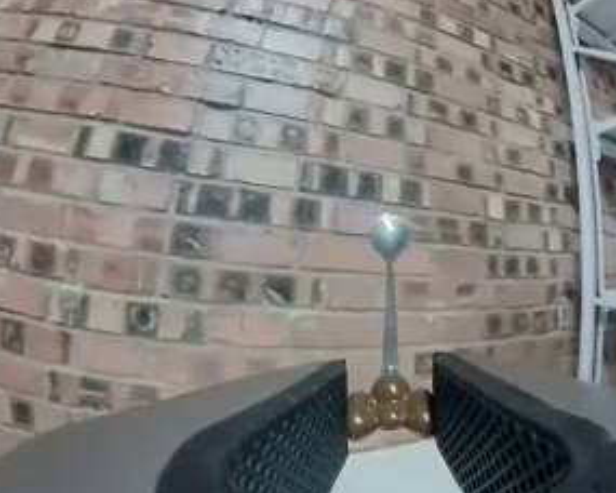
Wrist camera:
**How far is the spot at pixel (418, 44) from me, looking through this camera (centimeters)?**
The spot at pixel (418, 44) appears at a camera distance of 57.7 cm.

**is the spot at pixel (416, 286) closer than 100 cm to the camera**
yes

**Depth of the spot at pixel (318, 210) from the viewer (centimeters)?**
Seen from the camera, the spot at pixel (318, 210) lies at a depth of 53.2 cm.

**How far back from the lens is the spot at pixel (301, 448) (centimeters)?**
The spot at pixel (301, 448) sits 9.5 cm from the camera.

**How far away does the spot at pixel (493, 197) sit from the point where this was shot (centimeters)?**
Relative to the camera, the spot at pixel (493, 197) sits at a depth of 59.1 cm.

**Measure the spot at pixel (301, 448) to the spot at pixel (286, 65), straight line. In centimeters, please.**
The distance separating the spot at pixel (301, 448) and the spot at pixel (286, 65) is roughly 57.7 cm.

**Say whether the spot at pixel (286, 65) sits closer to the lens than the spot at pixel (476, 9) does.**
yes

